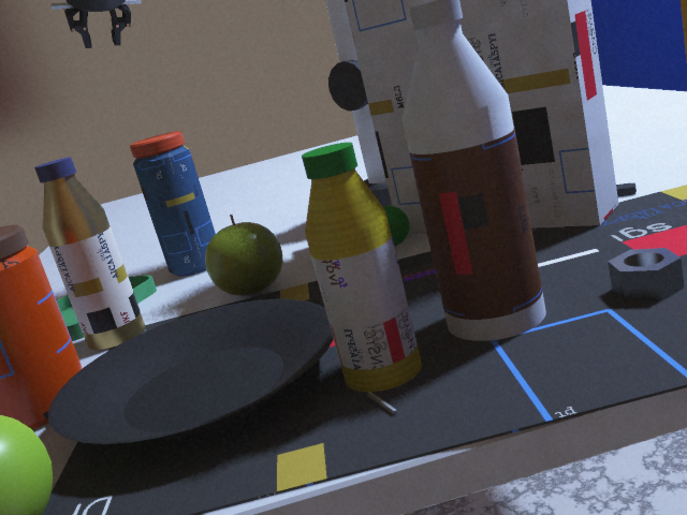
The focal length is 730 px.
The camera is separated from the plate at (x=192, y=372) by 52 cm.
Looking at the jar at (x=174, y=201) and the bottle at (x=469, y=184), the camera sits closer to the bottle.
Between the surface at (x=149, y=191) and the surface at (x=563, y=187), the more distant from the lens is the surface at (x=149, y=191).
In this photo, of the surface at (x=227, y=185) and the surface at (x=672, y=438), the more distant one is the surface at (x=672, y=438).
Between the surface at (x=342, y=501) and the surface at (x=361, y=18), the more distant from the lens is the surface at (x=361, y=18).
